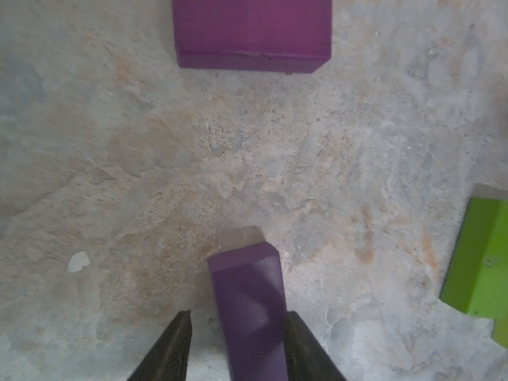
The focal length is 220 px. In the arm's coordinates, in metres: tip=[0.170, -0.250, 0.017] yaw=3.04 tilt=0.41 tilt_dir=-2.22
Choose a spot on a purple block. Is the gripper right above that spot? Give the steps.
Purple block: pixel (245, 269)
Where the gripper would land: (238, 319)
Error right in the image ≈ 0.002 m
Error up in the image ≈ 0.024 m
Image right, in the arm's axes = (cos(yaw), sin(yaw)) = (cos(3.04), sin(3.04)) = (-0.995, 0.101)
Image up, in the arm's axes = (-sin(yaw), cos(yaw)) = (-0.101, -0.995)
Move = error right × image right + error up × image up = 0.002 × (-0.995, 0.101) + 0.024 × (-0.101, -0.995) = (-0.004, -0.024) m
New position = tip + move = (0.170, -0.250) + (-0.004, -0.024) = (0.166, -0.274) m
Length of the move = √((-0.004)² + (-0.024)²) = 0.024 m
Lined up (within 0.02 m)? 0.024 ≥ 0.02, so no
